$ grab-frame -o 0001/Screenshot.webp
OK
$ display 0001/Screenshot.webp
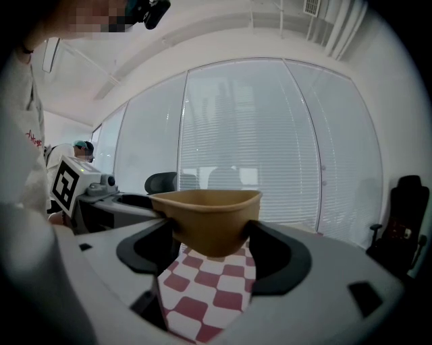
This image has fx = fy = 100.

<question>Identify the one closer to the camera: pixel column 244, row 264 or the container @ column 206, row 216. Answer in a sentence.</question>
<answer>The nearer to the camera, of pixel column 244, row 264 and the container @ column 206, row 216, is the container @ column 206, row 216.</answer>
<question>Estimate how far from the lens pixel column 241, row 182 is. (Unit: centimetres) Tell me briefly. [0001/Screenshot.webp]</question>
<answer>Pixel column 241, row 182 sits 66.8 centimeters from the camera.</answer>
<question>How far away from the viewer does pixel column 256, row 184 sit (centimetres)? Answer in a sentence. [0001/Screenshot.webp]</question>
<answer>The camera sees pixel column 256, row 184 at a depth of 64.0 centimeters.</answer>
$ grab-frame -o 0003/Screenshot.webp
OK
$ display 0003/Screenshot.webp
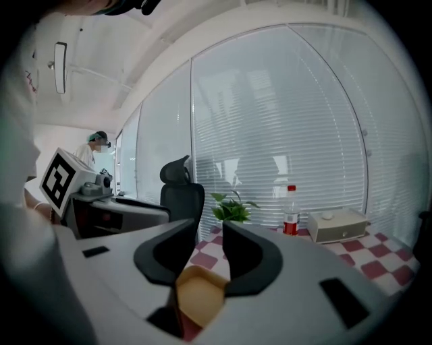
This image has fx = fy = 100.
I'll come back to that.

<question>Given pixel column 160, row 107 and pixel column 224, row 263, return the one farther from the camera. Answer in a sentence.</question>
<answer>Looking at pixel column 160, row 107 and pixel column 224, row 263, the one further back is pixel column 160, row 107.</answer>
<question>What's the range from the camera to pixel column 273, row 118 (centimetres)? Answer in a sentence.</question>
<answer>Seen from the camera, pixel column 273, row 118 lies at a depth of 46.9 centimeters.</answer>
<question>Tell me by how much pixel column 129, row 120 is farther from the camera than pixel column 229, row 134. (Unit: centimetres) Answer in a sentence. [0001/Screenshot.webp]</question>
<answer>The depth gap between pixel column 229, row 134 and the farther pixel column 129, row 120 is 35.3 centimeters.</answer>
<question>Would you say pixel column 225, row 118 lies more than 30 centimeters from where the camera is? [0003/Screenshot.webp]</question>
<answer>yes</answer>
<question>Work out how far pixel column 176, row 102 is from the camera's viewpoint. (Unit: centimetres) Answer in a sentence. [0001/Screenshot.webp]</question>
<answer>From the lens, pixel column 176, row 102 is about 86.7 centimeters away.</answer>
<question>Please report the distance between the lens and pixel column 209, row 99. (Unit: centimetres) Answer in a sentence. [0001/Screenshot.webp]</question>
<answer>The camera sees pixel column 209, row 99 at a depth of 77.9 centimeters.</answer>
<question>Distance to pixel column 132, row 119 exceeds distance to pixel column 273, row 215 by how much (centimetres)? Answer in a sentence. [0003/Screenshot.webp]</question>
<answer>The distance from the camera to pixel column 132, row 119 exceeds that to pixel column 273, row 215 by 101.4 centimeters.</answer>
